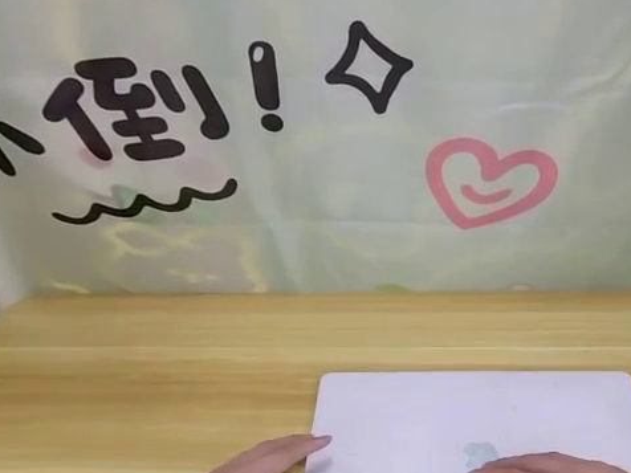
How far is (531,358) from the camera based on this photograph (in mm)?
583

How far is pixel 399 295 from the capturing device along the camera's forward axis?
71.4 centimetres

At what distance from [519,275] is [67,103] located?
0.470m

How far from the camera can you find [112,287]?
774 millimetres

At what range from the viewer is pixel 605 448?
480 millimetres

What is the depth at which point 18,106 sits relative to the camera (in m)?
0.608

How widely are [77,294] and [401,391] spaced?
0.433 metres

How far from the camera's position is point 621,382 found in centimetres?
54.0

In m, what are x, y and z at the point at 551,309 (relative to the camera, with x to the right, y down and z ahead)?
(0.263, 0.088, 0.658)

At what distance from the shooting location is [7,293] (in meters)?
0.780

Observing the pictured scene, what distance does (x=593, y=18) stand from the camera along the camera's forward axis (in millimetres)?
463

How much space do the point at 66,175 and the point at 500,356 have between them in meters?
0.463

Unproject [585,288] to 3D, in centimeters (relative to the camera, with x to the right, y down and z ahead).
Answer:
(31.0, 6.4, 67.7)

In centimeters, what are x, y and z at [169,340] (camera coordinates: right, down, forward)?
(-15.4, 12.6, 69.3)

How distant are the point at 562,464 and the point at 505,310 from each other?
0.283 meters

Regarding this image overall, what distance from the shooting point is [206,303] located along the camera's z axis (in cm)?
75.1
